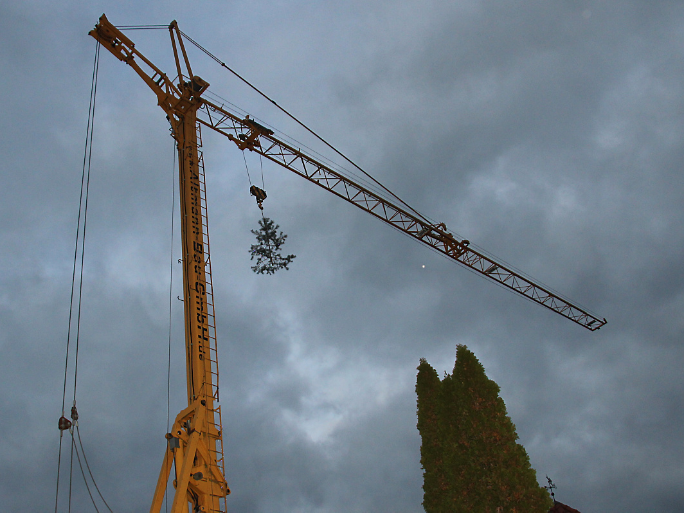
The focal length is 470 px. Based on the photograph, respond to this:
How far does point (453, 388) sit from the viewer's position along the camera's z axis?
24.1m

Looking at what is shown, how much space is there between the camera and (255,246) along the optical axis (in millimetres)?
20601

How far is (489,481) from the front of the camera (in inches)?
766

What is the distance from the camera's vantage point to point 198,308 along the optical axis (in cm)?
1566

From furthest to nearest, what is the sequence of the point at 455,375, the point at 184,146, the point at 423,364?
the point at 423,364
the point at 455,375
the point at 184,146

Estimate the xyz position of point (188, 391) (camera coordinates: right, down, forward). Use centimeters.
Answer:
(-471, 413, 1458)

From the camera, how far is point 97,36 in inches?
789

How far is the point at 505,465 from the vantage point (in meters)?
19.6

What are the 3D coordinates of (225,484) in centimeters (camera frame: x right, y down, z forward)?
(-334, 656, 1365)

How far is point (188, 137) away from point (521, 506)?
65.5ft

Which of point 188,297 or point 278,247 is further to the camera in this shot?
point 278,247

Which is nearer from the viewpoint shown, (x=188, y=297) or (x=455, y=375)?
(x=188, y=297)

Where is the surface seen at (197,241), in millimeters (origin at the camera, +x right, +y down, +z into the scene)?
(-5163, -540, 16906)

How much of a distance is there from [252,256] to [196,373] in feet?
23.4

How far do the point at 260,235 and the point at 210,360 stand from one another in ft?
22.6

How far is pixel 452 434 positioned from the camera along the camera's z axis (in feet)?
73.4

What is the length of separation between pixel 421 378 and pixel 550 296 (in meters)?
20.6

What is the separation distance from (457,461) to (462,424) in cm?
161

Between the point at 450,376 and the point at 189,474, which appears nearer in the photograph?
the point at 189,474

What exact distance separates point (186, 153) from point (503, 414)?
17.6 metres

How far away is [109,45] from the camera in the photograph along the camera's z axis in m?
20.2

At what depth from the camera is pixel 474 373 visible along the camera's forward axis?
73.3ft

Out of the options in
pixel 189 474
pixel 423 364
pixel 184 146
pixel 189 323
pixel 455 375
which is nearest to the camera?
pixel 189 474
